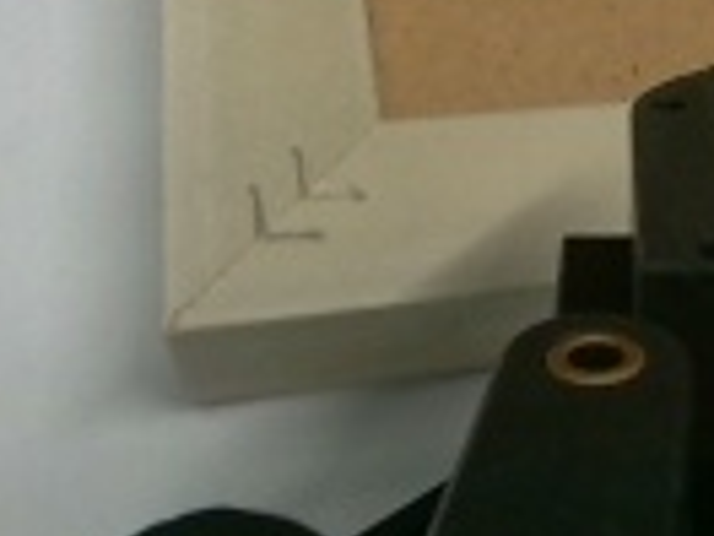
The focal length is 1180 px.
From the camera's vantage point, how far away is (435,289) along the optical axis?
13.1 cm

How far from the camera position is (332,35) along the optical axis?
14.2 centimetres

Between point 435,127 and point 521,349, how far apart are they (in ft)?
0.21

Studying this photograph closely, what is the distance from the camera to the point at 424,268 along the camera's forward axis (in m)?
0.13

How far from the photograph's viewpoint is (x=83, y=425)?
13.9 centimetres

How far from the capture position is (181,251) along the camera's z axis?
135 mm

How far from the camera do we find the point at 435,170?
0.13m

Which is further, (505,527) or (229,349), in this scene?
(229,349)

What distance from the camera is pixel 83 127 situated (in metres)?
0.16

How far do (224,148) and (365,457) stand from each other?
0.04m

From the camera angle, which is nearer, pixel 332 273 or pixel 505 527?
pixel 505 527

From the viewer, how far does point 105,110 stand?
16.0 cm

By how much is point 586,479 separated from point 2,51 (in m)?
0.12

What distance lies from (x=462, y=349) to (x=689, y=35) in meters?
0.06

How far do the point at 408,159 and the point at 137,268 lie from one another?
3.7cm

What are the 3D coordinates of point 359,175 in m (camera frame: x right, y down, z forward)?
(0.001, -0.011, 0.139)

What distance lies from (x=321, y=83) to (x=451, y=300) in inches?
1.24

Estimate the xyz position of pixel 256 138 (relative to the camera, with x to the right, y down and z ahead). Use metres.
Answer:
(-0.011, -0.015, 0.142)

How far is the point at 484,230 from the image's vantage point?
0.12 meters

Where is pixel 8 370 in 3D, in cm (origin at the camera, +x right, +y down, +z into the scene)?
(-3.7, 1.1, 14.3)
